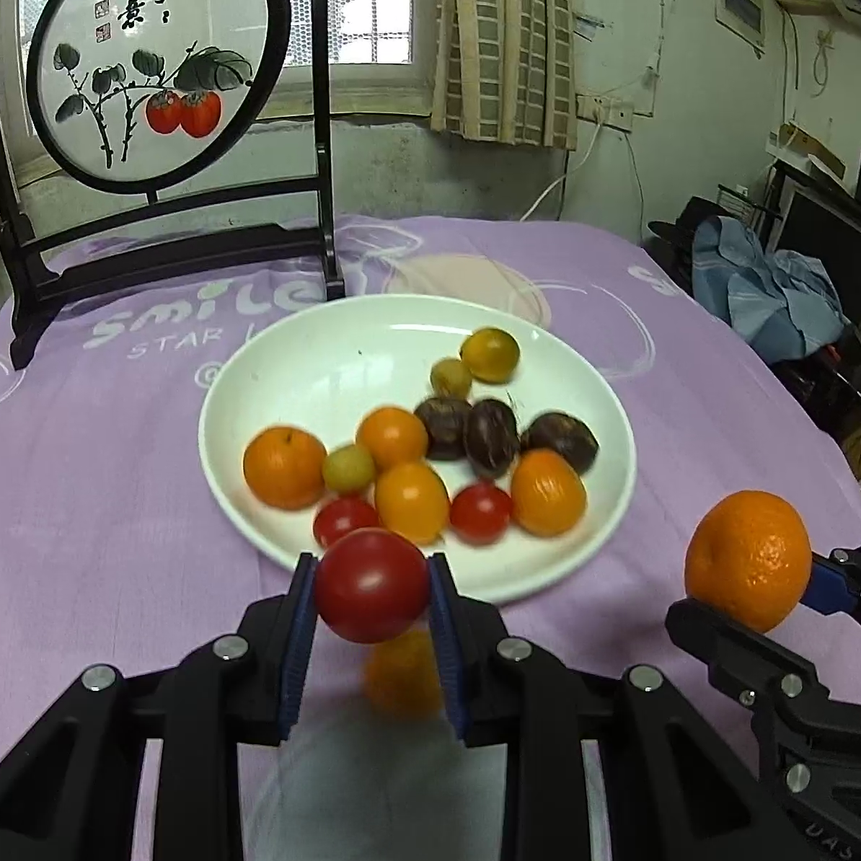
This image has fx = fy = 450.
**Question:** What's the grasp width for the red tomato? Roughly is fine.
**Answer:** 3 centimetres

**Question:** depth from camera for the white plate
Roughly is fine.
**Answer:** 31 centimetres

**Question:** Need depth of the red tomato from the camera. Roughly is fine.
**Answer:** 10 centimetres

